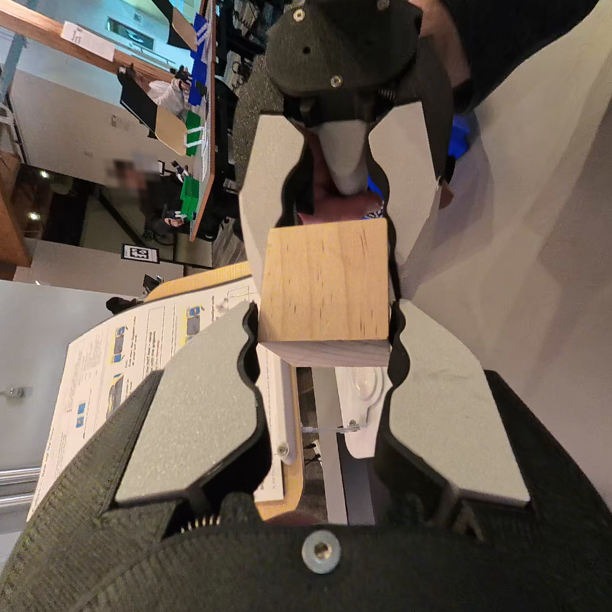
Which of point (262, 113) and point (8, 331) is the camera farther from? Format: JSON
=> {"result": "point (8, 331)"}
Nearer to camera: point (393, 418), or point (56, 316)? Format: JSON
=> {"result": "point (393, 418)"}
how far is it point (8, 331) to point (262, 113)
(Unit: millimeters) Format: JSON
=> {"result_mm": 5025}
